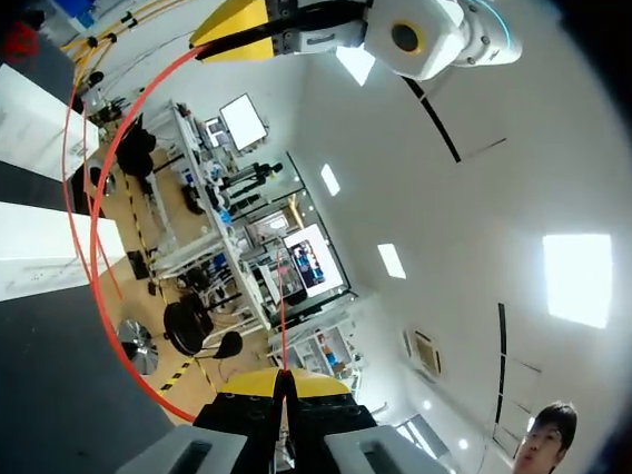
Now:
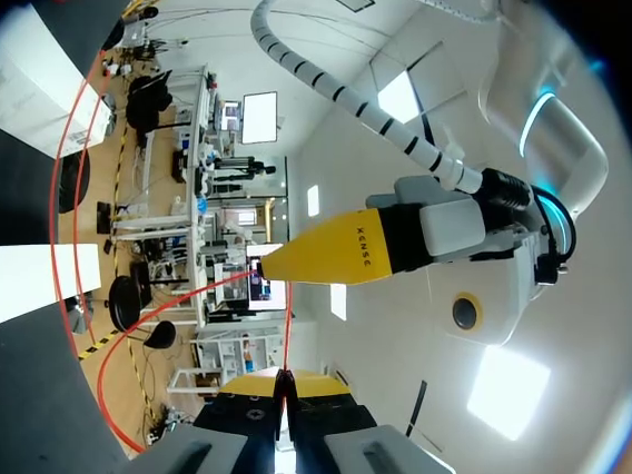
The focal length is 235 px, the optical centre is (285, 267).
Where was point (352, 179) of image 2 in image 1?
[354, 142]
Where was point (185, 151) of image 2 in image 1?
[191, 184]
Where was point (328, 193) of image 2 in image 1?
[340, 165]
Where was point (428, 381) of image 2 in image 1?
[504, 301]
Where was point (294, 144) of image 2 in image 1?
[288, 136]
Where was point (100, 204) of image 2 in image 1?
[130, 253]
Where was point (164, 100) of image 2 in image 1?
[148, 142]
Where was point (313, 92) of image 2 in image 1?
[281, 81]
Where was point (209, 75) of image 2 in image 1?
[179, 105]
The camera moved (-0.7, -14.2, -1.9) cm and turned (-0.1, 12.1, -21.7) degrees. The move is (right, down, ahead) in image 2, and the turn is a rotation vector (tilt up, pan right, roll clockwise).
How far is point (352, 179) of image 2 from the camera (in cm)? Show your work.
Same point in image 1: (354, 142)
Lens distortion: too large to triangulate
Depth by eye ≈ 312.1 cm
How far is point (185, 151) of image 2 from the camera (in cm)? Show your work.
Same point in image 1: (191, 184)
Lens distortion: too large to triangulate
Depth by eye ≈ 332.7 cm
